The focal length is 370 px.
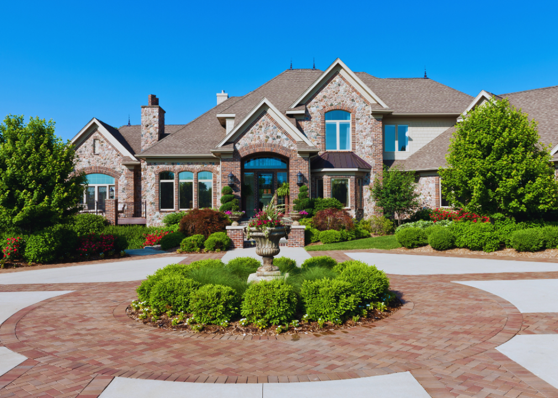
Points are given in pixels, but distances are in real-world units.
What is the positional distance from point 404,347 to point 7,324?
6181 mm

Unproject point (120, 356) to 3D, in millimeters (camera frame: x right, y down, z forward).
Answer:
(-2000, 1993, 4656)

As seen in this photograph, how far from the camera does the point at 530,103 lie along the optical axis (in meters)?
22.1

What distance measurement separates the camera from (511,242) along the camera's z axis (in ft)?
44.5

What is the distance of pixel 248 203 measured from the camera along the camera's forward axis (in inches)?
891

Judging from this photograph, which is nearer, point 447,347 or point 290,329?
point 447,347

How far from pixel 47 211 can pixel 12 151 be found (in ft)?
7.85

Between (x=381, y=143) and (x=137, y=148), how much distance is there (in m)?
16.8

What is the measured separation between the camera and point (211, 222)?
17.1 m

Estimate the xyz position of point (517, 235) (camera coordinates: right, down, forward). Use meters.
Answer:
(8.56, 1.32, 13.23)

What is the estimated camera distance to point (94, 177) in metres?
24.7

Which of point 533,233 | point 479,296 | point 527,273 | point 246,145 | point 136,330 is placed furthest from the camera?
point 246,145

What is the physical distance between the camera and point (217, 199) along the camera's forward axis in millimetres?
22938

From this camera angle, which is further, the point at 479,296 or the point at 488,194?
the point at 488,194

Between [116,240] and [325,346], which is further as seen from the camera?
[116,240]

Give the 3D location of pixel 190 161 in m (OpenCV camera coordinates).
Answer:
(-5.55, -2.37, 23.05)

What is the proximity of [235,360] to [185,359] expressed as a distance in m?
0.63

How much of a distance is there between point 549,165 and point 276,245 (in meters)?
15.9

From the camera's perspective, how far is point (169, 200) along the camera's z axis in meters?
23.2

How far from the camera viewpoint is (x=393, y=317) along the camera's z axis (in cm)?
628

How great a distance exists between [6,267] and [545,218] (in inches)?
793

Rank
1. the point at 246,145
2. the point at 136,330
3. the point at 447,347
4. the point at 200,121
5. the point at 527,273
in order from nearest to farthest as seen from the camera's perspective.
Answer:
the point at 447,347 < the point at 136,330 < the point at 527,273 < the point at 246,145 < the point at 200,121

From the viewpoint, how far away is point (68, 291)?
856 centimetres
